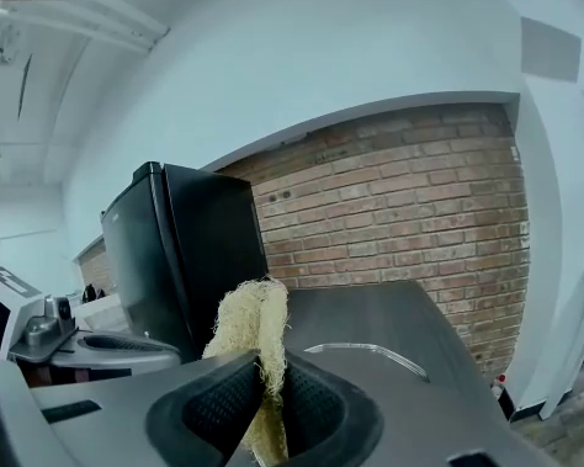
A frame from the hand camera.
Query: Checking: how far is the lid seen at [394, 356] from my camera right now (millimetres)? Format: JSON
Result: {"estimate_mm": 305}
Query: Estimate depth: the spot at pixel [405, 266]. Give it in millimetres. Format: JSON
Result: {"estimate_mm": 702}
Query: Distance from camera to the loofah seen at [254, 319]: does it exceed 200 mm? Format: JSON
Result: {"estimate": false}
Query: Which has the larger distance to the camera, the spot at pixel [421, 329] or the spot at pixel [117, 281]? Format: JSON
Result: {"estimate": "spot at pixel [117, 281]"}
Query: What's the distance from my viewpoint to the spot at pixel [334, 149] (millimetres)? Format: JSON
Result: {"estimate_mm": 765}
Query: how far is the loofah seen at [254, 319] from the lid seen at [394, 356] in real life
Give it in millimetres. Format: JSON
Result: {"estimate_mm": 359}
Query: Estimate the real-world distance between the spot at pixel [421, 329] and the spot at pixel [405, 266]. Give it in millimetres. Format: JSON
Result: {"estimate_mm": 376}
